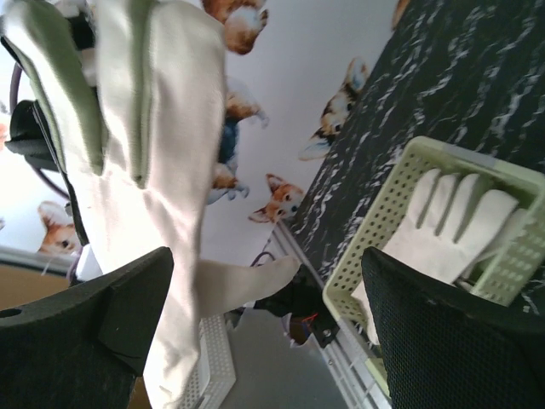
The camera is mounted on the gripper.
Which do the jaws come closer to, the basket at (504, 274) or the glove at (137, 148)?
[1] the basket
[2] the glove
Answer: [2] the glove
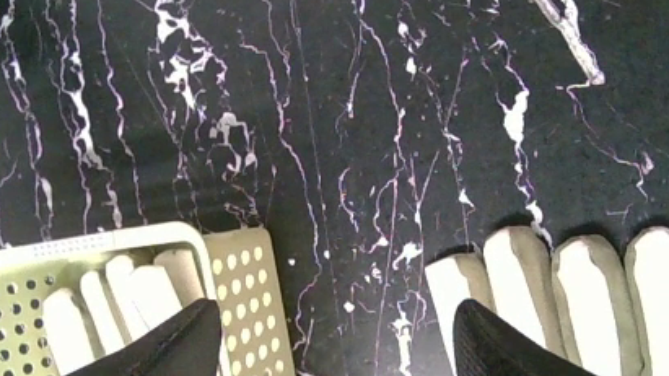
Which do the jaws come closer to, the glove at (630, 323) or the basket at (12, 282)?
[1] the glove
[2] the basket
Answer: [1] the glove
